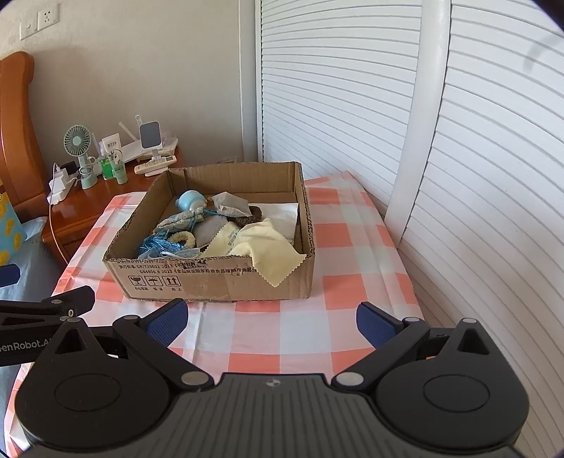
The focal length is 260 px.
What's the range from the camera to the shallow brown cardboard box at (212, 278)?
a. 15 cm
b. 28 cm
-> b
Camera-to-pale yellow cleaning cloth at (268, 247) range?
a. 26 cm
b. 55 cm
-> a
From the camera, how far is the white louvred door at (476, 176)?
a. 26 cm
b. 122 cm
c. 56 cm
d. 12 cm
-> a
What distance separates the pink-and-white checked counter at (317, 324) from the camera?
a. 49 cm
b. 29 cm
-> b
